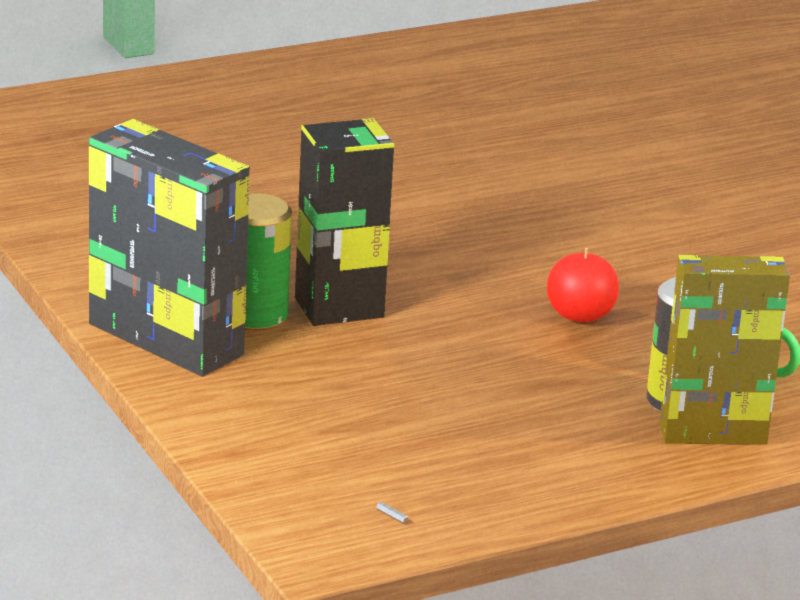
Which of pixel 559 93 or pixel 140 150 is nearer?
pixel 140 150

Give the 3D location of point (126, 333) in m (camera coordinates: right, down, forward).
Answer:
(-0.266, 0.033, 2.657)

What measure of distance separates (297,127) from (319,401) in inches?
24.53

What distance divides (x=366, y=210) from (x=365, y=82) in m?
0.609

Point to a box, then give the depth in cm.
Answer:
[723, 349], 250.0 cm

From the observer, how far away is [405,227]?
2915 mm

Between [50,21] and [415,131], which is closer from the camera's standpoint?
[415,131]

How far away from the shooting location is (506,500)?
2.442m

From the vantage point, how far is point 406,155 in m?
3.076

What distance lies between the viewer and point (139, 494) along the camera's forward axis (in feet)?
13.228

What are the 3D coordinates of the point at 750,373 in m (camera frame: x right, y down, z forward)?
(0.322, 0.068, 2.514)

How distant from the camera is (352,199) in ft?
8.716

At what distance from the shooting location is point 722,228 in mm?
2954

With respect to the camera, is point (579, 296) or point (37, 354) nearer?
point (579, 296)

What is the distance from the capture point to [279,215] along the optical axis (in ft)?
8.692

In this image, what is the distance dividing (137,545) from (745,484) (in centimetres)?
159.3

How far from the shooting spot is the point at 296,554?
2.347m

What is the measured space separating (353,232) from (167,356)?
220 millimetres
